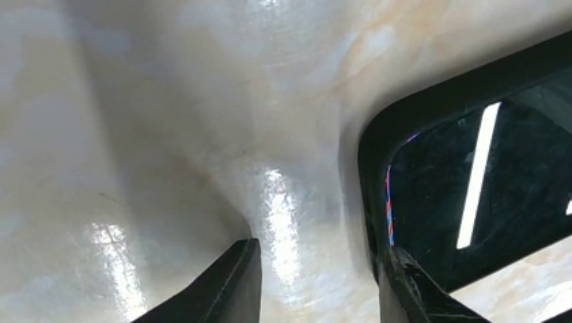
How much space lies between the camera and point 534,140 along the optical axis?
156mm

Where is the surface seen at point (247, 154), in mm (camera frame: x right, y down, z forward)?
(-8, -2, 132)

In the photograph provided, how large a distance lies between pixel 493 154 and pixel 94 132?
0.324 ft

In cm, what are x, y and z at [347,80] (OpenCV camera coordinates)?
(1.4, -1.8, 13.1)

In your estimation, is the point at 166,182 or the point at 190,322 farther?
the point at 166,182

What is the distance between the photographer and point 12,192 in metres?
0.114

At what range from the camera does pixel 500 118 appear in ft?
0.473

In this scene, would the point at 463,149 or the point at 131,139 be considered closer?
the point at 131,139

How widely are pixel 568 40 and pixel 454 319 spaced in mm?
91

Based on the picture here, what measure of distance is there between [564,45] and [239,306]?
0.341 ft

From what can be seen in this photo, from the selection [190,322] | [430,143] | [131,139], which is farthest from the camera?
[430,143]

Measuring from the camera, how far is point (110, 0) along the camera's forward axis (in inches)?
3.93

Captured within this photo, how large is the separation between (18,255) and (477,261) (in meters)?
0.131

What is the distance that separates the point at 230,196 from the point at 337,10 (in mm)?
49

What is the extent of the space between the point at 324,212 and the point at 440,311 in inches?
2.48

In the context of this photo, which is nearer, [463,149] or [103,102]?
[103,102]

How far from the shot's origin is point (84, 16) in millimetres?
100

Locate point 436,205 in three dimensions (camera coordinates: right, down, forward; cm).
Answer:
(4.0, 1.2, 15.5)

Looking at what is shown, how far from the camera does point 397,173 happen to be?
140mm

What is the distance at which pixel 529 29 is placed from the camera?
0.144 meters

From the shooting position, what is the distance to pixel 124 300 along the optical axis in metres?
0.145

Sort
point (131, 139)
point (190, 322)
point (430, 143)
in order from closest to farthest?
point (190, 322)
point (131, 139)
point (430, 143)

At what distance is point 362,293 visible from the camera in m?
0.187
